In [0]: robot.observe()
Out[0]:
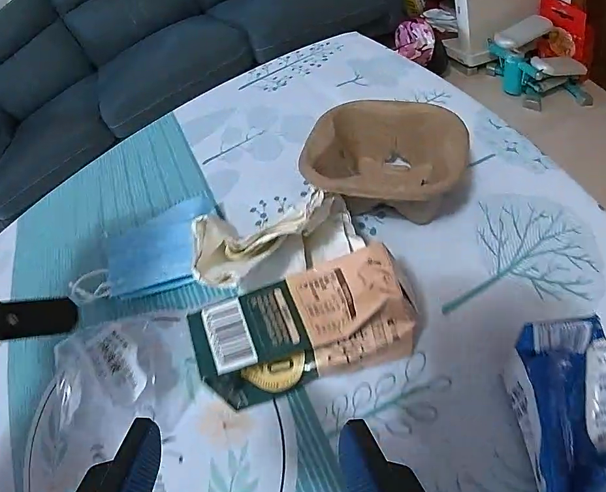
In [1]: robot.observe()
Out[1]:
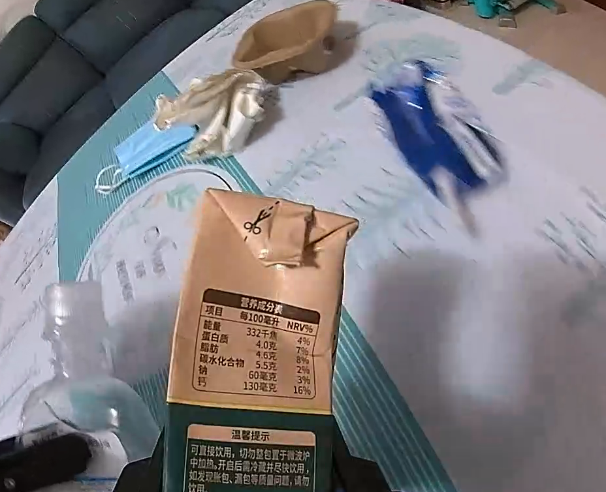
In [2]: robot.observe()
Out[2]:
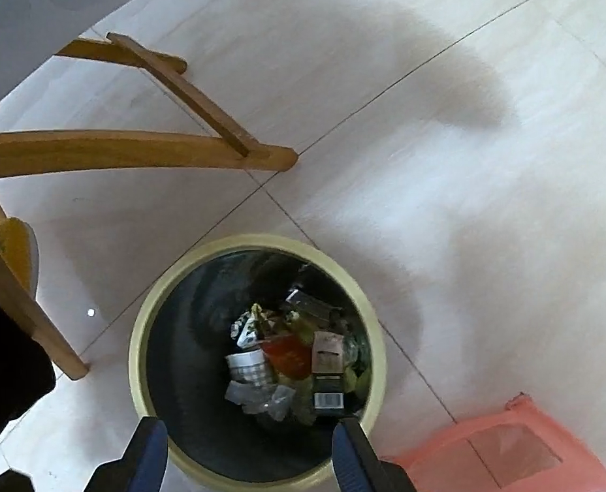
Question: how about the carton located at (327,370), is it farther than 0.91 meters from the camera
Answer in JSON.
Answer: {"estimate": false}

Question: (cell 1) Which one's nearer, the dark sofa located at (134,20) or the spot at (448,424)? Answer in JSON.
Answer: {"estimate": "spot at (448,424)"}

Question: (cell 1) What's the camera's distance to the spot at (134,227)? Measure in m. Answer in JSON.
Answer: {"estimate_m": 0.394}

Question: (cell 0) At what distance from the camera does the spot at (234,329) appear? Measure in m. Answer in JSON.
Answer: {"estimate_m": 0.199}

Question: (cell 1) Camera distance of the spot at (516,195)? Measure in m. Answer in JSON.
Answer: {"estimate_m": 0.237}

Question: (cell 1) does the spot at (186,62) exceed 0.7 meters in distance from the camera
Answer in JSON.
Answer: {"estimate": false}

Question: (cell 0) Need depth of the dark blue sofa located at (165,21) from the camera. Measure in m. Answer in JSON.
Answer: {"estimate_m": 1.777}

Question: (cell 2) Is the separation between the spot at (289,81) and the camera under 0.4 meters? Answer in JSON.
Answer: {"estimate": false}

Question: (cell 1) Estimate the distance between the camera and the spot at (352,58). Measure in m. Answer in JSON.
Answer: {"estimate_m": 0.386}

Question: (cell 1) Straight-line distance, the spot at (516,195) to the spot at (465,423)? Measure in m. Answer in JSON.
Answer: {"estimate_m": 0.147}

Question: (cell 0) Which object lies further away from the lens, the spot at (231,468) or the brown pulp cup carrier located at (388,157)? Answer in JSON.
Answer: {"estimate": "brown pulp cup carrier located at (388,157)"}

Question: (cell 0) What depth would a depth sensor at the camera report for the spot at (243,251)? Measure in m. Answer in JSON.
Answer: {"estimate_m": 0.216}

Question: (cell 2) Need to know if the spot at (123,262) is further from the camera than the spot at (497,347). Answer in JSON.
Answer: {"estimate": true}

